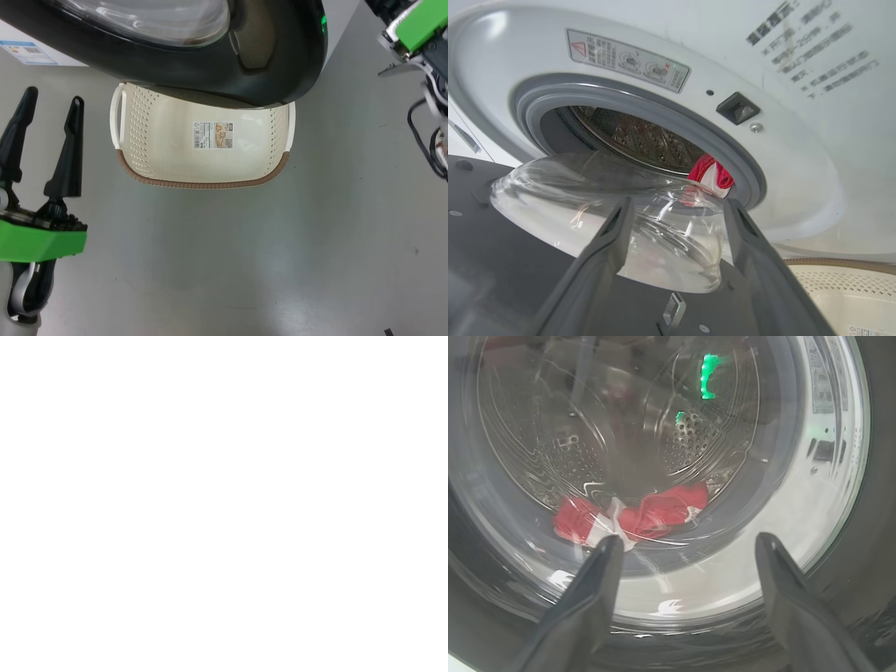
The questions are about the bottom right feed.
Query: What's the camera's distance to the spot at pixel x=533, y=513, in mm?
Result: 359 millimeters
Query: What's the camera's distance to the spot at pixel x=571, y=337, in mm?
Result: 308 millimeters
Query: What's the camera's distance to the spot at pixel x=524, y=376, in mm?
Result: 314 millimeters
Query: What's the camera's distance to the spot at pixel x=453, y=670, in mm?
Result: 391 millimeters
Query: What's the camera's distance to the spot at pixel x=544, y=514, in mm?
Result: 367 millimeters
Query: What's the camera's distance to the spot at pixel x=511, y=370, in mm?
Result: 304 millimeters
